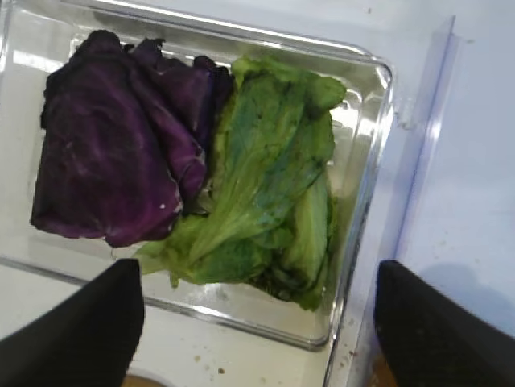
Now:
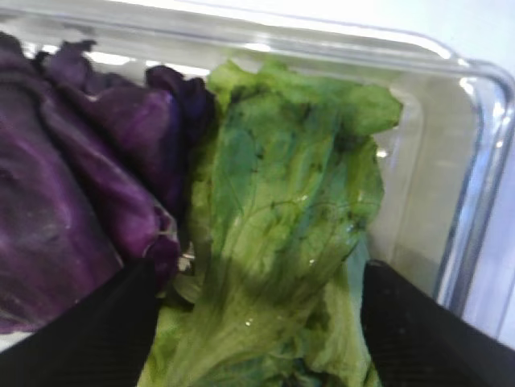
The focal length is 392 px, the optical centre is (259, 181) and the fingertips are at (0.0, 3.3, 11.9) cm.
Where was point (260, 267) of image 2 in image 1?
[255, 182]
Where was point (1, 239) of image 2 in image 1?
[99, 152]
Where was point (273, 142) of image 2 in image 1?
[268, 107]
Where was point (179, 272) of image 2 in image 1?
[202, 192]
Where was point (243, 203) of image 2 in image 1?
[247, 145]
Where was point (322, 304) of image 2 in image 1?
[292, 218]
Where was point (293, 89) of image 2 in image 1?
[281, 72]
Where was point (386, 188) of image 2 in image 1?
[336, 144]
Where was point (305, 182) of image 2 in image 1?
[286, 132]
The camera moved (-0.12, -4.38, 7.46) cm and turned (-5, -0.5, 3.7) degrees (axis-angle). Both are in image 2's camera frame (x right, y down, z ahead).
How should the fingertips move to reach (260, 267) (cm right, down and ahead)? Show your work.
Match in image 1: (255, 182)
Lens distortion: small
Corrected for the turn = (255, 182) rotated by (5, 0.5, -3.7) degrees = (257, 148)
Disparity in y = 148 - 267 = -119 px
Pixels from centre = 148 - 181 = -33 px
Depth = (focal length * move down - pixels from centre * move ahead) / disparity = (392 * (-4.38) - (-33) * 7.46) / (-119) = (-1716.96 - (-246.18)) / (-119) = -1470.78 / (-119) = 12.4 cm
Right of the camera = (x - centre x) * depth / focal length = (260 - 259) * 12.4 / 392 = 0.0 cm
Down from the camera = (y - centre y) * depth / focal length = (267 - 181) * 12.4 / 392 = 2.7 cm
From the fingertips = (right, down, depth) - fingertips = (0.0, 2.7, 12.4) - (0.0, 3.3, 11.9) = (0.0, -0.6, 0.5) cm
Would closing now pinch that exact spot? maybe
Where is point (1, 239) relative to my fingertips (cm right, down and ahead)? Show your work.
Match in image 1: (99, 152)
Lens distortion: small
Corrected for the turn = (99, 152) rotated by (5, 0.5, -3.7) degrees = (99, 128)
Disparity in y = 128 - 239 = -111 px
Pixels from centre = 128 - 181 = -53 px
Depth = (focal length * move down - pixels from centre * move ahead) / disparity = (392 * (-4.38) - (-53) * 7.46) / (-111) = (-1716.96 - (-395.38)) / (-111) = -1321.58 / (-111) = 11.9 cm
Right of the camera = (x - centre x) * depth / focal length = (1 - 259) * 11.9 / 392 = -7.8 cm
Down from the camera = (y - centre y) * depth / focal length = (239 - 181) * 11.9 / 392 = 1.8 cm
From the fingertips = (right, down, depth) - fingertips = (-7.8, 1.8, 11.9) - (0.0, 3.3, 11.9) = (-7.8, -1.5, 0.0) cm
Would closing now pinch that exact spot? no
